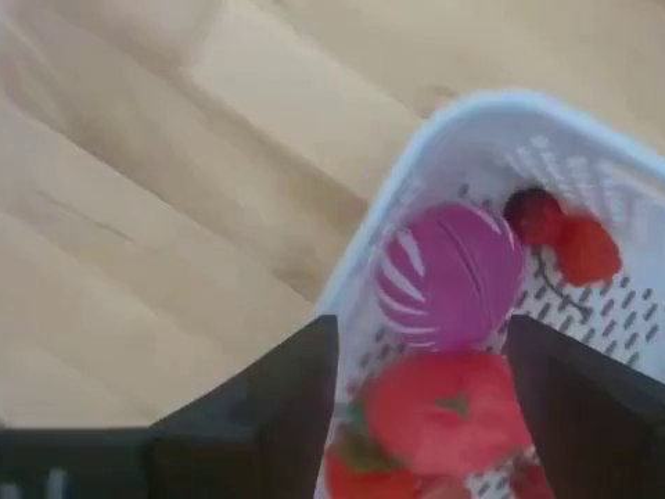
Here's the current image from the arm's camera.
Hey, is the purple striped ball at column 453, row 258 within 2 cm of your fingertips right now?
Options: No | Yes
No

Forward gap along the gripper's pointing direction between gripper tips and the small strawberry at column 534, row 212?
Options: 2 cm | 4 cm | 14 cm | 7 cm
7 cm

pointing at the small strawberry at column 534, row 212: required horizontal and vertical move
Options: right: 5 cm, up: 1 cm | left: 5 cm, up: 1 cm
right: 5 cm, up: 1 cm

